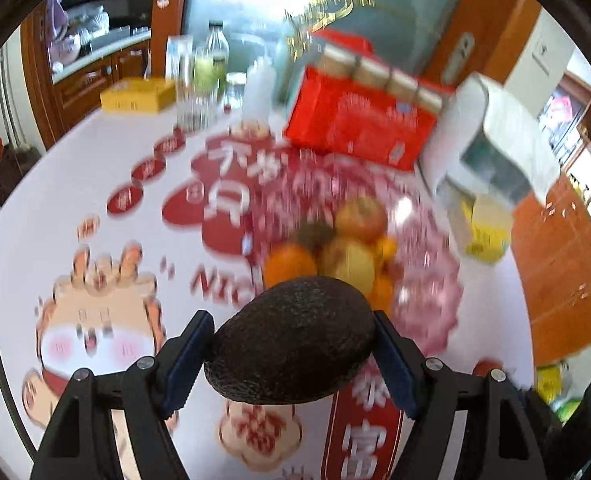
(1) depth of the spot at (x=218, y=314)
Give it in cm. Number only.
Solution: 23.7
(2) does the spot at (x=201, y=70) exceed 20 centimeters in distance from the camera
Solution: yes
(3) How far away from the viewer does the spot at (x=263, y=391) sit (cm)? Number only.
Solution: 8.0
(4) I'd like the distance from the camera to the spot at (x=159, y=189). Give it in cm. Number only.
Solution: 30.6
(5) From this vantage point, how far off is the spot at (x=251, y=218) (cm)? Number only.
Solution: 22.8
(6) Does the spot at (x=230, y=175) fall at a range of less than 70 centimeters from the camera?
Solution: yes
